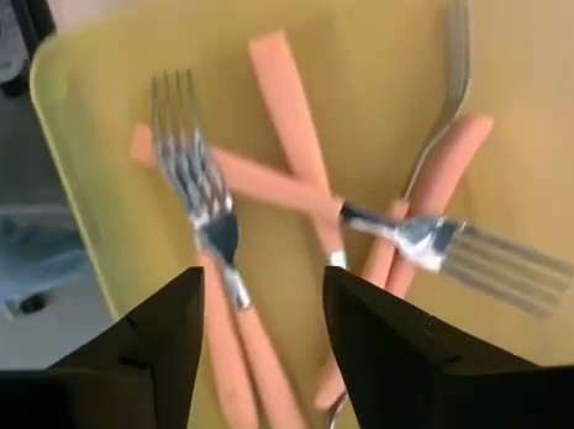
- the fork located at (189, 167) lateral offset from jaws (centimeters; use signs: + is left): 3.4
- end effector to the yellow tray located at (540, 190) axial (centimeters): 8.4
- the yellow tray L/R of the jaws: right
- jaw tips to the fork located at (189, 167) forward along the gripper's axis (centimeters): 10.3
